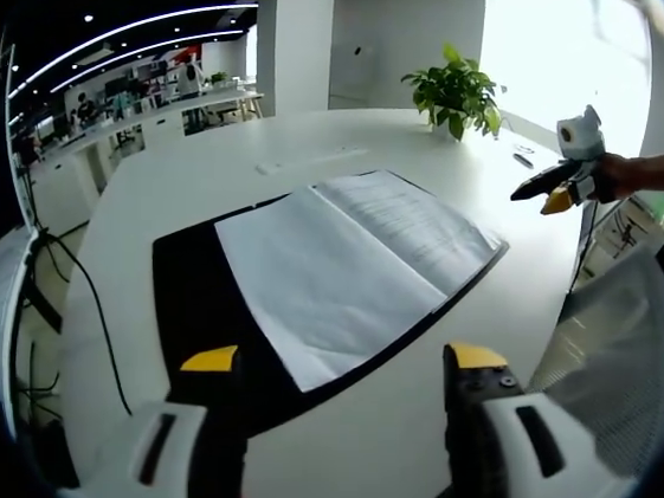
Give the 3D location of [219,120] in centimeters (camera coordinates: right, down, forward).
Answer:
(-195.6, -216.9, 355.0)

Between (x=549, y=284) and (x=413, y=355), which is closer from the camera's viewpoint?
(x=413, y=355)

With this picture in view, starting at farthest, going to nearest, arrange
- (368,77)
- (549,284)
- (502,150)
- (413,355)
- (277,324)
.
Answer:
(368,77)
(502,150)
(549,284)
(277,324)
(413,355)

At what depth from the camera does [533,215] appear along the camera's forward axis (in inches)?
16.61

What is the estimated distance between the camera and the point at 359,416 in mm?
172

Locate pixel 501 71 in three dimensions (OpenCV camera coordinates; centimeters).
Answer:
(162.4, -169.8, 152.4)

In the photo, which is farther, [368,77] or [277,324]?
[368,77]

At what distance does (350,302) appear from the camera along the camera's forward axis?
0.259 metres

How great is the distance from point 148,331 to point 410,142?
821mm

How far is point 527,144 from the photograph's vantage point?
108.1 cm

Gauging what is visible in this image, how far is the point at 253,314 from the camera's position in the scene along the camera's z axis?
9.69 inches

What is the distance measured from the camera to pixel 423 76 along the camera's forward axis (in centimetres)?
75.2

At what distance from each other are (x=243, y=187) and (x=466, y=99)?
730 millimetres

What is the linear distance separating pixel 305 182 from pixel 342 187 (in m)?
0.083

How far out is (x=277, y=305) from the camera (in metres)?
0.255

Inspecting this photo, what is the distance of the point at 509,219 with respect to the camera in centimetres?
40.4

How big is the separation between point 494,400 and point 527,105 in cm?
265.0

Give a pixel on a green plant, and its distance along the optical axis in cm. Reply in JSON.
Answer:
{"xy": [451, 91], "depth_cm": 67.6}
